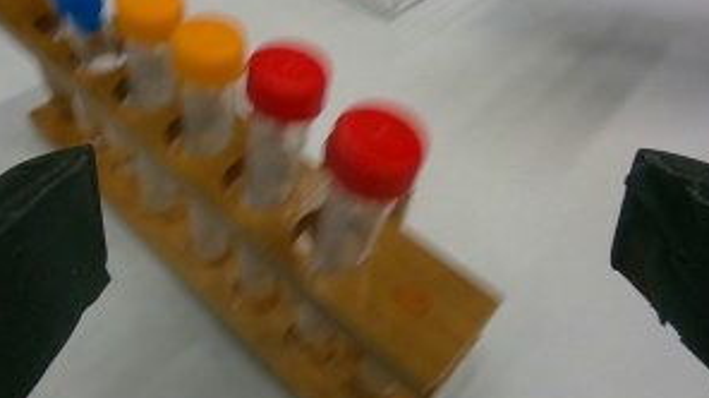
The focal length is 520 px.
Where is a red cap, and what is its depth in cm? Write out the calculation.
Location: (374, 154)
Opposite edges: (326, 151), (422, 151)
Apparent size = 422 - 326 = 96 px
True size ≈ 2.1 cm
Depth = focal length * true size / apparent size = 520 * 2.1 / 96 = 11.4 cm
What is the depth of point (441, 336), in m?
0.129
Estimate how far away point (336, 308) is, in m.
0.133
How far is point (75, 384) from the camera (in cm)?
20.0
